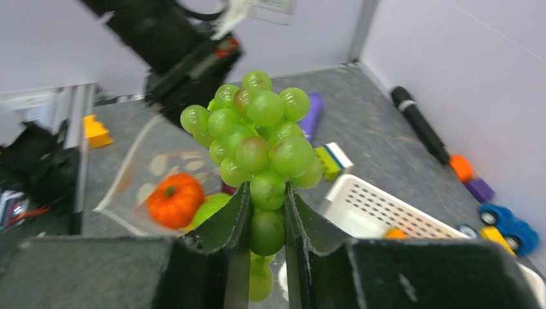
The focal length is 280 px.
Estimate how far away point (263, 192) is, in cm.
12.5
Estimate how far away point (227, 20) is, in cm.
23.2
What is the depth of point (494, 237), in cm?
47.2
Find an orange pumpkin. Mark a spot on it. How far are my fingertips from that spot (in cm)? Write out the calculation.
Where the fingertips would meet: at (268, 186), depth ≈ 15.0 cm
Orange pumpkin: at (175, 201), depth ≈ 38.0 cm
Ahead = object depth − fingertip depth = 38.0 − 15.0 = 23.0 cm
Right of the fingertips ≈ -13.0 cm
Down from the fingertips ≈ 4.6 cm
Total distance = √(ahead² + right² + down²) = √(23.0² + (-13.0)² + 4.6²) = 26.8 cm
